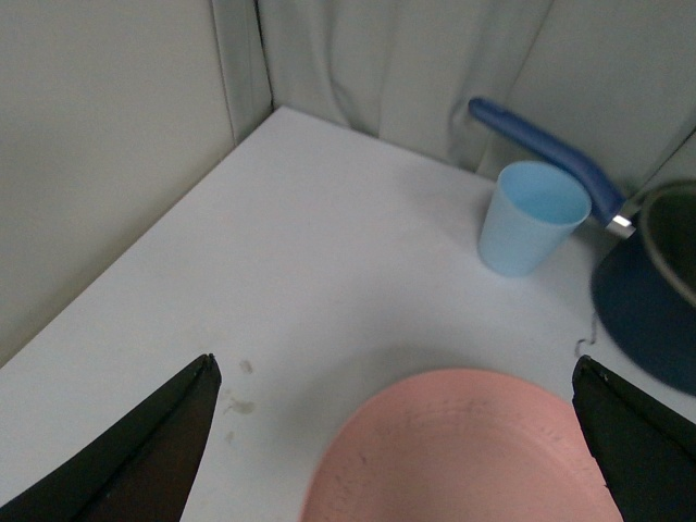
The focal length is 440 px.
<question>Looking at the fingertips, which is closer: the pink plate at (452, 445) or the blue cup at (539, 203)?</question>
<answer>The pink plate</answer>
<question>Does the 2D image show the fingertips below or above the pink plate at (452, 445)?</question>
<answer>Above</answer>
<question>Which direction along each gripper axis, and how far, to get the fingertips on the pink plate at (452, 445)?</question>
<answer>65 mm to the right, 188 mm down and 121 mm forward</answer>
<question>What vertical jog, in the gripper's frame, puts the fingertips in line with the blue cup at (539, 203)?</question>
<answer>76 mm down</answer>
